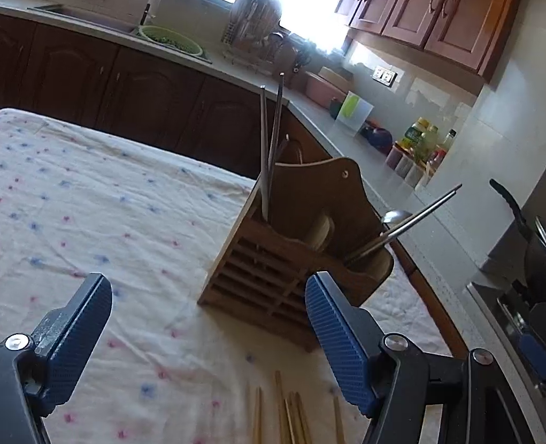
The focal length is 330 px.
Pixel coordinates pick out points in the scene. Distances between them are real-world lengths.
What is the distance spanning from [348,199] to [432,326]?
1.209 ft

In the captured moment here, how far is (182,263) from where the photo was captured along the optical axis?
35.6 cm

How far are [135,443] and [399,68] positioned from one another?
1.827 metres

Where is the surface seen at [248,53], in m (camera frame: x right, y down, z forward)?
(-0.096, -0.837, 1.497)

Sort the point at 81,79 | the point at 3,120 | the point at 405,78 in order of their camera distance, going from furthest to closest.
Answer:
the point at 405,78
the point at 81,79
the point at 3,120

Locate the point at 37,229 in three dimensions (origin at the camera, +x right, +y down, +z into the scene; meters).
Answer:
(-0.233, 0.012, 0.271)

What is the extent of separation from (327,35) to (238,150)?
106.5 centimetres

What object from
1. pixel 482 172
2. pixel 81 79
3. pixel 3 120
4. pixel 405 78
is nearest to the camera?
pixel 3 120

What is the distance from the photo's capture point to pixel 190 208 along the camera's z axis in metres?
0.445

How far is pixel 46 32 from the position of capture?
850mm

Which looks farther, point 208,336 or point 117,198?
point 117,198

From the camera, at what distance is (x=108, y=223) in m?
0.339

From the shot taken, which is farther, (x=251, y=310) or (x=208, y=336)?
(x=251, y=310)

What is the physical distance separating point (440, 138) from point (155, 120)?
1187 millimetres

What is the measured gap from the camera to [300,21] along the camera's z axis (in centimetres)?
176.5

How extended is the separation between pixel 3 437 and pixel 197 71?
1.286 meters

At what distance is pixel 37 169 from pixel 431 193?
106.6 cm

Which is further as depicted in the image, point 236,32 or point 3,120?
point 236,32

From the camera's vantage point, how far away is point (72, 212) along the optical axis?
31.8cm

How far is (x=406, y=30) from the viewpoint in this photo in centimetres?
111.5

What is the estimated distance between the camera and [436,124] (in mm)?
1262

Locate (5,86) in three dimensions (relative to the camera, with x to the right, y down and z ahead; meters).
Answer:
(-1.039, -0.528, 0.907)

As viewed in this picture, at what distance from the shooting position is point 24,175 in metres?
0.310
